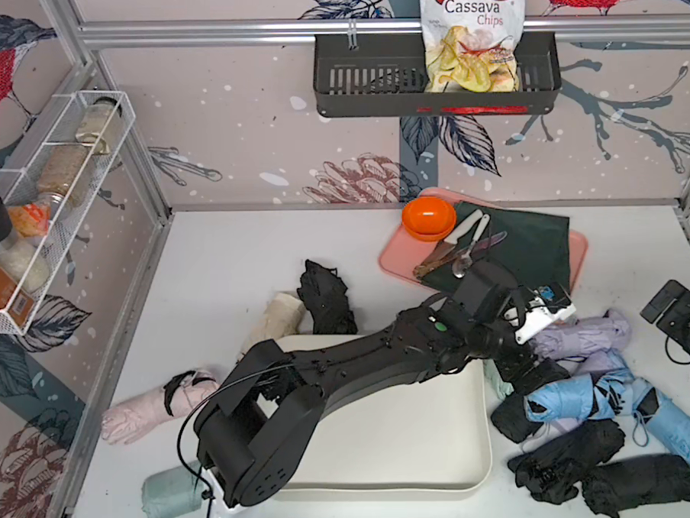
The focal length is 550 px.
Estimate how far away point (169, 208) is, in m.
1.264
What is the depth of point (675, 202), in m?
1.267
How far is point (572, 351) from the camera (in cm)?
95.9
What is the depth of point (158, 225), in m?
1.272
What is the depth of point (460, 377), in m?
0.955
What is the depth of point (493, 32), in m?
0.851
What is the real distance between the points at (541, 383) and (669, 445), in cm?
28.0
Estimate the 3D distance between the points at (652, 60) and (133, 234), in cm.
109.7
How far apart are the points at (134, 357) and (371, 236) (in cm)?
50.9
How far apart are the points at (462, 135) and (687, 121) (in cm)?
46.6
